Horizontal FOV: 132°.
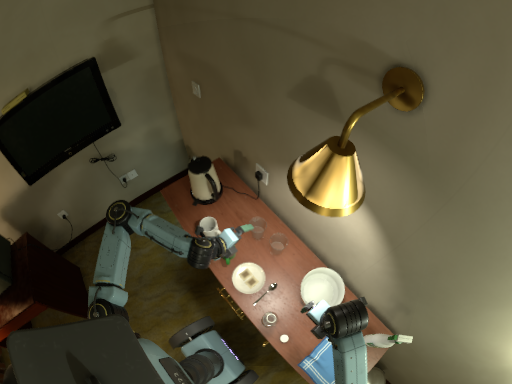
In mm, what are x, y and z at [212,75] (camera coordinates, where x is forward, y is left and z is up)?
(919, 202, 541)

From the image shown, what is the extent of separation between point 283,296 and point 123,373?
0.771 m

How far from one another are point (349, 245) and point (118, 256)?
77.4 cm

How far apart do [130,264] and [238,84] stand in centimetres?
175.6

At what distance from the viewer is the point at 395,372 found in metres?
0.892

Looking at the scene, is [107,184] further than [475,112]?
Yes

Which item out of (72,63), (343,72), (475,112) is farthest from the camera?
(72,63)

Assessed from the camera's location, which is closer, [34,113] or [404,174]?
[404,174]

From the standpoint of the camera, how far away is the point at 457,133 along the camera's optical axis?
11.20 inches

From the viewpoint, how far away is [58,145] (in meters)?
1.073

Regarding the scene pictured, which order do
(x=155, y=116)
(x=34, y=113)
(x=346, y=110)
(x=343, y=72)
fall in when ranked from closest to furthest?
(x=343, y=72), (x=346, y=110), (x=34, y=113), (x=155, y=116)

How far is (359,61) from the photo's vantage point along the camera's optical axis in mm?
383

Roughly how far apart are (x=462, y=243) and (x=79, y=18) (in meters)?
1.974

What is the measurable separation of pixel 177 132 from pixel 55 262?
161.1cm

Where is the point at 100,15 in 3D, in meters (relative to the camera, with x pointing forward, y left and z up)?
(0.806, 0.954, 1.083)

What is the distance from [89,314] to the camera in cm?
40.0

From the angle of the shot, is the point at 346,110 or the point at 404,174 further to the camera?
the point at 346,110

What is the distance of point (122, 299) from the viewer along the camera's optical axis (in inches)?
19.29

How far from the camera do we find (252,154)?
1020 millimetres

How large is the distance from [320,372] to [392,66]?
1.036 metres

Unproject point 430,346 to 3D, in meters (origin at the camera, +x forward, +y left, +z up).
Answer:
(0.559, -0.732, -0.648)

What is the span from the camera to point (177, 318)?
146.0cm

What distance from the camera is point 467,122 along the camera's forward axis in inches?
10.09
